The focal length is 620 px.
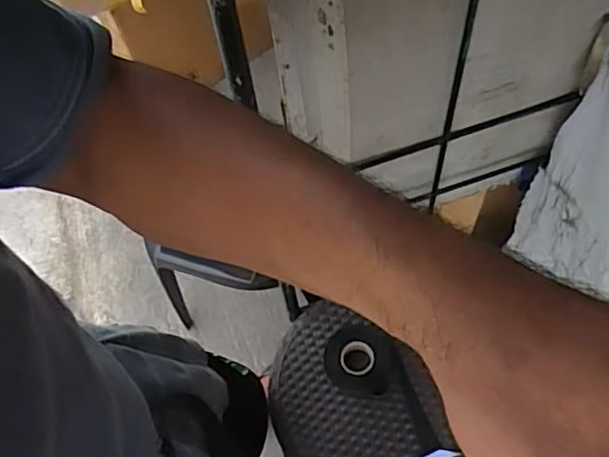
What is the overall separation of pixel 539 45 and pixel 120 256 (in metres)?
1.390

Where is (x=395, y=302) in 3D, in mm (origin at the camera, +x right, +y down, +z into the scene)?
(30, 25, 207)

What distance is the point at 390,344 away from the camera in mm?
878

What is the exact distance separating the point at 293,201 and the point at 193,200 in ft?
0.182

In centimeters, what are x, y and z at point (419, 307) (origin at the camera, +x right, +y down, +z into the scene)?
(3.7, 2.6, 19.9)

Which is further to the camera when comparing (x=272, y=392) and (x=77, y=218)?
(x=77, y=218)

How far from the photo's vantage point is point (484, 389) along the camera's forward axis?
0.179m

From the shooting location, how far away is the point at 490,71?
66.3cm

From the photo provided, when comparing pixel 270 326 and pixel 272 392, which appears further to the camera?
pixel 270 326

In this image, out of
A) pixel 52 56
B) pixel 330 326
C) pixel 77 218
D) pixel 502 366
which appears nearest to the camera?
pixel 502 366

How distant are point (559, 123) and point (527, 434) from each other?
27.70 inches

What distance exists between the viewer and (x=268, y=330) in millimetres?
1578

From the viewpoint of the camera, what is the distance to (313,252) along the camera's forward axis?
0.245m

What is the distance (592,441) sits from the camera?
15.6cm

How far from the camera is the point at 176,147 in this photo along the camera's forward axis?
0.290 metres

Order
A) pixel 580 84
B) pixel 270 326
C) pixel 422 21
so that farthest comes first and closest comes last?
1. pixel 270 326
2. pixel 580 84
3. pixel 422 21

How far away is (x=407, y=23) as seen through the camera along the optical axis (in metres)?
0.588

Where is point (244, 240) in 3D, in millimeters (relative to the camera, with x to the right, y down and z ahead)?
(-27, 5, 273)

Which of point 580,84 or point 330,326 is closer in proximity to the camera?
point 580,84

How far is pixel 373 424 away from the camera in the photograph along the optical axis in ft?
2.790

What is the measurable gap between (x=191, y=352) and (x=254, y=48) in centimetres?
35.0

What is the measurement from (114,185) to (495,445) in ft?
0.772

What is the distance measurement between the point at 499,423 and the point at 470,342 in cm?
2.5
